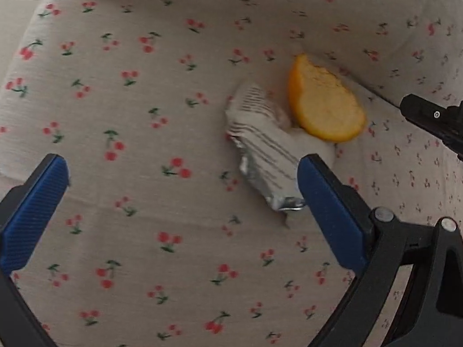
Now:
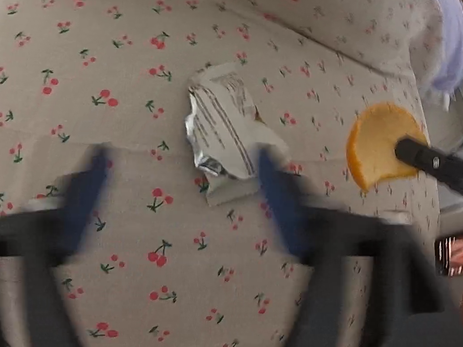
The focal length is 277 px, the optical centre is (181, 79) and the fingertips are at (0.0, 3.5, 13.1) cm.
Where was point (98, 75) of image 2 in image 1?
[170, 140]
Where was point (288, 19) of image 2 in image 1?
[362, 76]
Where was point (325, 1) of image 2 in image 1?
[403, 63]
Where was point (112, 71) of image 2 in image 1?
[185, 136]
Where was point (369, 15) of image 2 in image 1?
[439, 76]
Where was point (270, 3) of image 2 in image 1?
[349, 59]
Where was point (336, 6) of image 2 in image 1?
[412, 68]
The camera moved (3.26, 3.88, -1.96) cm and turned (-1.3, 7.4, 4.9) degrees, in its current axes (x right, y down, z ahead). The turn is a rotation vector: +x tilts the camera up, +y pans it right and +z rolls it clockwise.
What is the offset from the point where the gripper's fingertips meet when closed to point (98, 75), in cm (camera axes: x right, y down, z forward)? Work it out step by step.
Match in image 1: (170, 140)
Lens distortion: small
Corrected for the turn = (170, 140) rotated by (1.3, -7.4, -4.9) degrees = (139, 136)
Shift in y = 136 − 75 = 61 px
Pixels from centre = 136 − 79 = 57 px
Depth = (focal length × move down − pixels from centre × move ahead) / shift = (277 × 3.88 − 57 × (-1.96)) / 61 = (1074.76 − (-111.72)) / 61 = 1186.48 / 61 = 19.5 cm
Right of the camera ≈ -6.1 cm
Down from the camera ≈ -0.3 cm
Offset = (right, down, depth) − fingertips = (-6.1, -0.3, 19.5) − (0.0, 3.5, 13.1) = (-6.1, -3.8, 6.4) cm
Between the fingers? no
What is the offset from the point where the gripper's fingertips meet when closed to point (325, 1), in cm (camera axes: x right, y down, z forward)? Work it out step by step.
Match in image 1: (403, 63)
Lens distortion: too large to triangulate
Depth by eye ≈ 22.4 cm
Right of the camera ≈ 13.2 cm
Down from the camera ≈ -7.2 cm
Offset = (right, down, depth) − fingertips = (13.2, -7.2, 22.4) − (0.0, 3.5, 13.1) = (13.2, -10.7, 9.3) cm
Between the fingers? no
